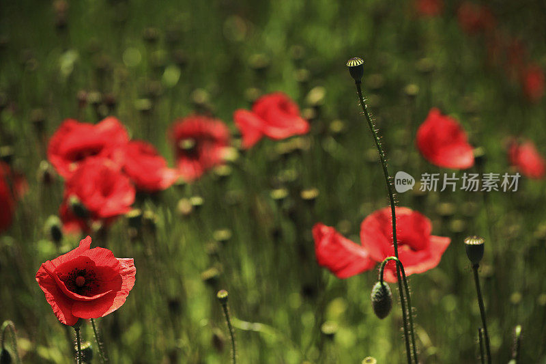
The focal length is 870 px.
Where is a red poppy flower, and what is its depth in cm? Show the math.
Location: (86, 283)
Endpoints: (42, 290), (136, 273)
Size in the image = sqrt((136 - 42)^2 + (290 - 273)^2) = 96 px
Physical size: about 5.0 cm
Distance = focal length * physical size / size in the image = 870 * 5.0 / 96 = 45.3 cm
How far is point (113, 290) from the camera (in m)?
0.462
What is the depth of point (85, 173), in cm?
59.2
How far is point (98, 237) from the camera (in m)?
0.631
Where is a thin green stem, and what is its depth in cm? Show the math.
Location: (403, 296)
Endpoints: (390, 257), (418, 362)
Size in the image = sqrt((418 - 390)^2 + (362 - 257)^2) = 109 px
Physical size: about 6.1 cm
Distance = focal length * physical size / size in the image = 870 * 6.1 / 109 = 48.7 cm
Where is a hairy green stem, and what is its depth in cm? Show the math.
Location: (394, 224)
Endpoints: (357, 80), (416, 361)
Size in the image = sqrt((416 - 357)^2 + (361 - 80)^2) = 287 px
Physical size: about 14.8 cm
Distance = focal length * physical size / size in the image = 870 * 14.8 / 287 = 44.9 cm
